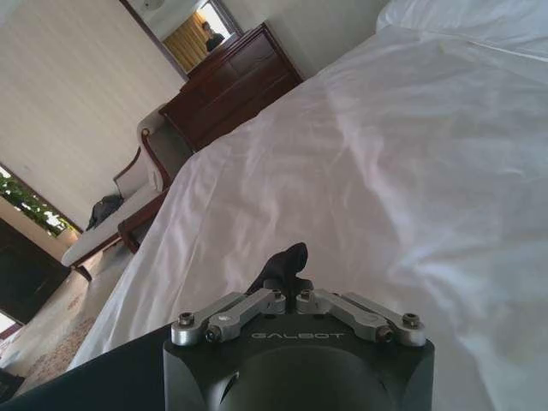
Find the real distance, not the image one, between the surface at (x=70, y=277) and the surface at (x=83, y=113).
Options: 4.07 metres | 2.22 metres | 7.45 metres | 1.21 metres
2.22 metres
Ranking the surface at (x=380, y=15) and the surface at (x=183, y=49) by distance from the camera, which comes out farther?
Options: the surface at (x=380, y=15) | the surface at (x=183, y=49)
the surface at (x=183, y=49)
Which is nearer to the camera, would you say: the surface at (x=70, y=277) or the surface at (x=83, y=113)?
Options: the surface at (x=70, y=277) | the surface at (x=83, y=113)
the surface at (x=83, y=113)
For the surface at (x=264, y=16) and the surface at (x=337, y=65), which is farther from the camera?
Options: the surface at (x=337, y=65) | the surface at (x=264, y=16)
the surface at (x=264, y=16)
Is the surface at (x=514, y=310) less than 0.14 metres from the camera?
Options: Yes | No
No
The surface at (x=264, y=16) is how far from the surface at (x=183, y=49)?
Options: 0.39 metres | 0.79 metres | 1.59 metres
0.79 metres
